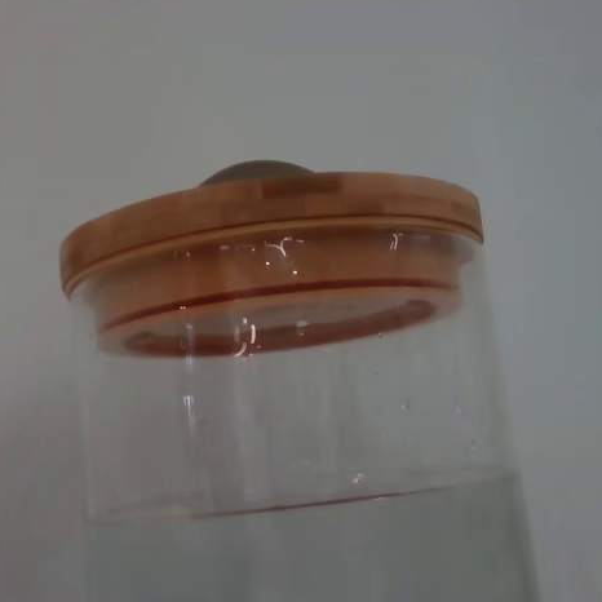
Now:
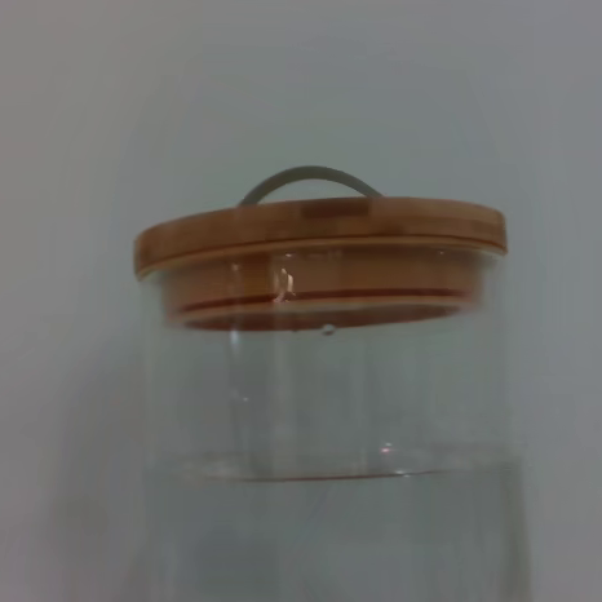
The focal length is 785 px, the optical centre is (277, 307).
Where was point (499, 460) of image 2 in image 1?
[466, 485]
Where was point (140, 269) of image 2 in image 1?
[68, 279]
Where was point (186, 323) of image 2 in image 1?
[127, 341]
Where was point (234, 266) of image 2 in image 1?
[185, 259]
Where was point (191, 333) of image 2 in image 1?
[133, 352]
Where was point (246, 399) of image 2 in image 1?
[201, 425]
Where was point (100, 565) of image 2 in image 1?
out of view
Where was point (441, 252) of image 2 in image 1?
[421, 236]
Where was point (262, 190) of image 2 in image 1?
hidden
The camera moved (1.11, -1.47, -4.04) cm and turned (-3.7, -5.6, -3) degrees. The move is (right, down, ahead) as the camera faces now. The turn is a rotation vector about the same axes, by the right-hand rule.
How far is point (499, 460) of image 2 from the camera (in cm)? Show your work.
Same point in image 1: (466, 485)
Lens distortion: small
Corrected for the turn = (466, 485) rotated by (3.7, 5.6, 3) degrees = (538, 448)
Parallax in x = 538 - 499 = 39 px
Pixels from centre = 538 - 277 = 261 px
Depth = (focal length * move right - pixels from centre * move ahead) / parallax = (785 * 1.11 - 261 * (-4.04)) / 39 = (871.35 - (-1054.44)) / 39 = 1925.79 / 39 = 49.4 cm
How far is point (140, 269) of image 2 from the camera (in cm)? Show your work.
Same point in image 1: (68, 279)
Lens distortion: small
Corrected for the turn = (68, 279) rotated by (3.7, 5.6, 3) degrees = (151, 220)
Parallax in y = 220 - 269 = -49 px
Pixels from centre = 220 - 307 = -87 px
Depth = (focal length * move down - pixels from centre * move ahead) / parallax = (785 * (-1.47) - (-87) * (-4.04)) / (-49) = (-1153.95 - 351.48) / (-49) = -1505.43 / (-49) = 30.7 cm
